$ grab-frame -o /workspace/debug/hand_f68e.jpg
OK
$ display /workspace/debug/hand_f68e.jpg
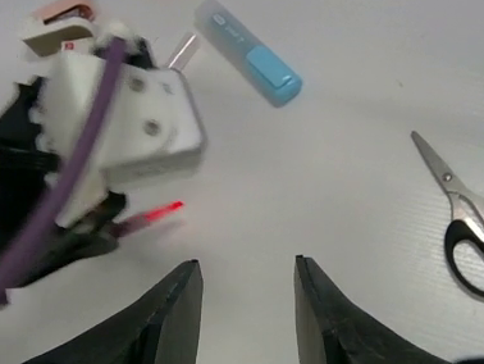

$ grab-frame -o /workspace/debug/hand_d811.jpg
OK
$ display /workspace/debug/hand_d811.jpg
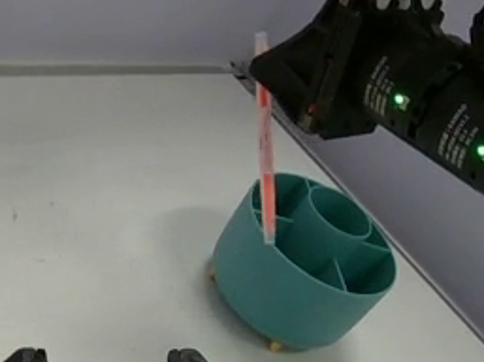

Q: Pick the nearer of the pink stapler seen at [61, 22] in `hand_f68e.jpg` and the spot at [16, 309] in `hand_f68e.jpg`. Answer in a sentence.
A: Pretty sure it's the spot at [16, 309] in `hand_f68e.jpg`.
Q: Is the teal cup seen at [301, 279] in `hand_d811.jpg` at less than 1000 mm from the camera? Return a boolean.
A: true
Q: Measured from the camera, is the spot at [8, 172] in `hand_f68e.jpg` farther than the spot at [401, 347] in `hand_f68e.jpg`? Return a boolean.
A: true
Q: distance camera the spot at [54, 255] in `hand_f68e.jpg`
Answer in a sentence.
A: It's roughly 240 mm from the lens.
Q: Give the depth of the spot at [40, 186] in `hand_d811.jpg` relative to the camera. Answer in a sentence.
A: That's 663 mm.
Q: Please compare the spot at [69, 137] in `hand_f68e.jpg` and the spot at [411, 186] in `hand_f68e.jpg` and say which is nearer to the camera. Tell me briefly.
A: the spot at [69, 137] in `hand_f68e.jpg`
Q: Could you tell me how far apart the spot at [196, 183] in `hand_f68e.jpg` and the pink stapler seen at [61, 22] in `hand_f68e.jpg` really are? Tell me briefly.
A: 192 mm
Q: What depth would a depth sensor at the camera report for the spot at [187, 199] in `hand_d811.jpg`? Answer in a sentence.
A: I'd say 765 mm.
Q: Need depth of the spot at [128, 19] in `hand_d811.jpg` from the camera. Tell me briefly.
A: 899 mm.
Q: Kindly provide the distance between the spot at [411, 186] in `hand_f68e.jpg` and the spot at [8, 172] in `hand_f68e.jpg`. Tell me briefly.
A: Looks like 229 mm.
